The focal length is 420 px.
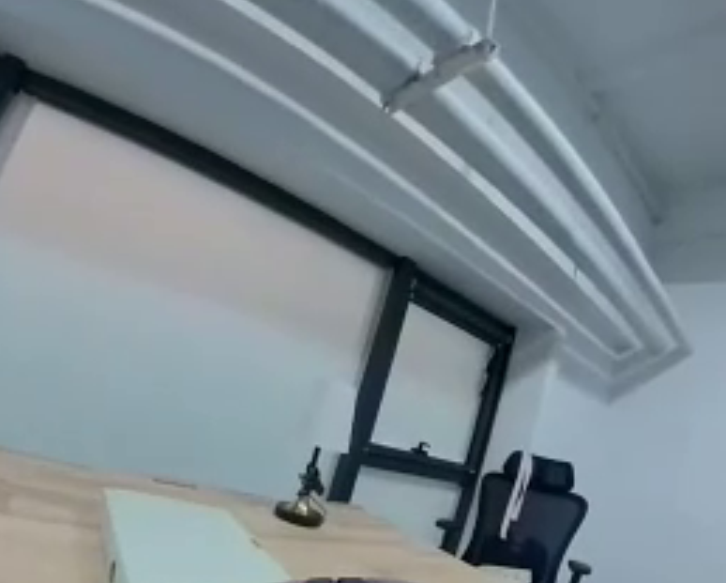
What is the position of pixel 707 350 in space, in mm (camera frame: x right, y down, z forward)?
(2178, 279, 2301)

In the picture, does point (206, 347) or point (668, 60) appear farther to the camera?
point (668, 60)

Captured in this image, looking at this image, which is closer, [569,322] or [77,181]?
[77,181]

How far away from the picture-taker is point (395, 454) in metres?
1.796

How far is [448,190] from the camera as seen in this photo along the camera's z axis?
1.660 meters

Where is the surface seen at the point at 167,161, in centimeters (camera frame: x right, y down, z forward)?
(-65.4, -46.1, 137.8)

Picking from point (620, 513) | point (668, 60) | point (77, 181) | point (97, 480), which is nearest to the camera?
point (97, 480)

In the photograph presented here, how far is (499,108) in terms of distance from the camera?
1.185 meters

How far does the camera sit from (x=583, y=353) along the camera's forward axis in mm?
2413

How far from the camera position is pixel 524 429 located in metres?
2.029

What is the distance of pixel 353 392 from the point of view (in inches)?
40.52

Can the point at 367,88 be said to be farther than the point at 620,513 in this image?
No

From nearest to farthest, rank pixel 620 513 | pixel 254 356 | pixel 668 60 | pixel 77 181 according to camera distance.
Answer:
1. pixel 77 181
2. pixel 254 356
3. pixel 668 60
4. pixel 620 513

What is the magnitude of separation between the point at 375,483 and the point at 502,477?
631 mm

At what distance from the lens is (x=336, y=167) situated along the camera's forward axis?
140.2 centimetres

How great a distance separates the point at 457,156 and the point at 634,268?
0.954m

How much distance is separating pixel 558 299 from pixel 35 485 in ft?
7.556

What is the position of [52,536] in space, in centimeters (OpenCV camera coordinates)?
(-44.9, 33.5, 45.1)

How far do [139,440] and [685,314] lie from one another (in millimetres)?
3167

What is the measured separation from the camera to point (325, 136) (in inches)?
54.67

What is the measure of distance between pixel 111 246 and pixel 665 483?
3.065 meters

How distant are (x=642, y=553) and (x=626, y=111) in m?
2.637

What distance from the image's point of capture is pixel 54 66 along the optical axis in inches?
42.13
